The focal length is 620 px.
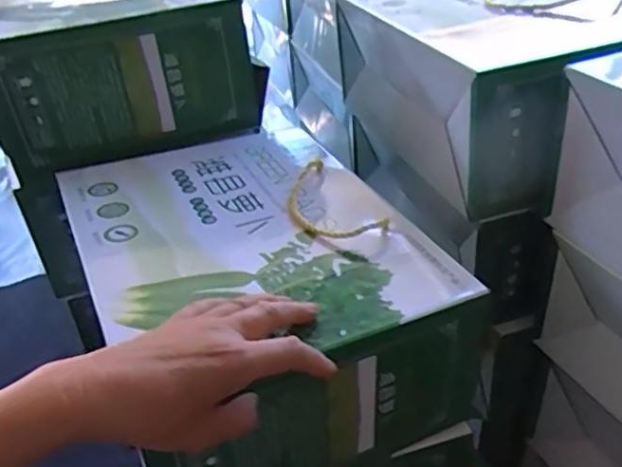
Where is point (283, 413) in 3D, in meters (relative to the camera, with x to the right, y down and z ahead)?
(-0.018, 0.121, 0.412)

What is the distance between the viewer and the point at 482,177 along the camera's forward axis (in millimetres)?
546

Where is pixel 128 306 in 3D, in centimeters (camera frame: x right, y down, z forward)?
(-13.0, 5.3, 45.1)

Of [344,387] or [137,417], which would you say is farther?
[344,387]

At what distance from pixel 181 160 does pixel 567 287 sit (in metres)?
0.40

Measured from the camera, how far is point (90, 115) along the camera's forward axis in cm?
63.3

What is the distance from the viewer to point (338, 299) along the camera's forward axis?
445 millimetres

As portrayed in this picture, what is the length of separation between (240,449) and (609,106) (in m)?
0.36

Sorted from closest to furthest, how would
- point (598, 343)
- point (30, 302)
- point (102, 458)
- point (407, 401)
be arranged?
point (407, 401)
point (598, 343)
point (102, 458)
point (30, 302)

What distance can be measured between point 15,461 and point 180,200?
0.31 m

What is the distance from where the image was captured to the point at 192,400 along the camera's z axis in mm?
335

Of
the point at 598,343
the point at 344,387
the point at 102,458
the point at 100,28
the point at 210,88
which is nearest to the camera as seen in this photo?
the point at 344,387

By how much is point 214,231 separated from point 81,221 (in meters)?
0.12

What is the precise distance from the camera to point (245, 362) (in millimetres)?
345

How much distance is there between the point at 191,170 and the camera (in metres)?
0.63

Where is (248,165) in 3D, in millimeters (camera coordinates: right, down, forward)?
(-61, -67, 634)

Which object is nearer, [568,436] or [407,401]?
[407,401]

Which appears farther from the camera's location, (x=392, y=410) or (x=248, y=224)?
(x=248, y=224)

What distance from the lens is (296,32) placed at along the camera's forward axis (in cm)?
112.4

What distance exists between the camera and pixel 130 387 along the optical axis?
12.61 inches

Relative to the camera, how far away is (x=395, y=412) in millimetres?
468

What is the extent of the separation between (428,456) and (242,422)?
0.735ft

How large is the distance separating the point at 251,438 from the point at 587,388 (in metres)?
0.35
